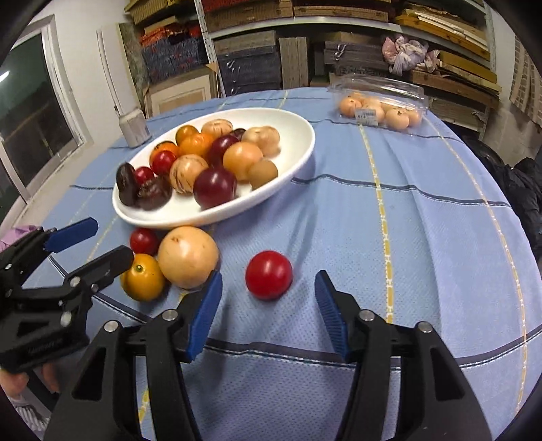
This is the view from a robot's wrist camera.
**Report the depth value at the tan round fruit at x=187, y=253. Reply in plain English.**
Somewhere near 13.0 centimetres.

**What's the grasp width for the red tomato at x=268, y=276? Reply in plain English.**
3.1 centimetres

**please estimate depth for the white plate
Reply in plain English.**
Its depth is about 19.8 centimetres.

